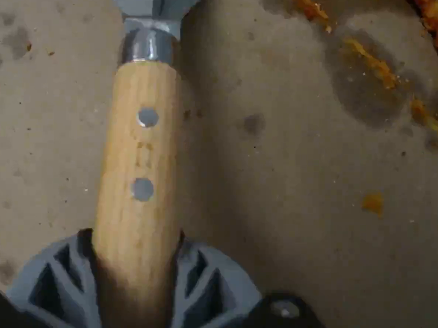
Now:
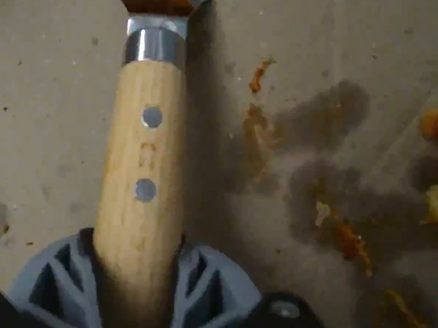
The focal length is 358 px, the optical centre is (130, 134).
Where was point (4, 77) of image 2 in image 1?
out of view
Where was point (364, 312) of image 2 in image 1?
[333, 61]
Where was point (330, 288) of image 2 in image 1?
[301, 44]
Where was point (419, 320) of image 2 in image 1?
[380, 65]
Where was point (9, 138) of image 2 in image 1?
out of view
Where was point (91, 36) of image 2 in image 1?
out of view
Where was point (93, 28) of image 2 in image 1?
out of view
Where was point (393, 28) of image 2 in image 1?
out of view
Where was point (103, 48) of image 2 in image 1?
out of view
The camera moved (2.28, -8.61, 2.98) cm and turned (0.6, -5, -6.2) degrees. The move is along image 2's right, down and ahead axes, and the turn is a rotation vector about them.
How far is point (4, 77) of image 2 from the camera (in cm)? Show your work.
In image 1: out of view, so can't triangulate
Estimated depth ≈ 16.0 cm
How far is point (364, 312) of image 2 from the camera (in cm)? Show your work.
In image 1: (333, 61)
Lens distortion: too large to triangulate
Estimated depth ≈ 11.8 cm
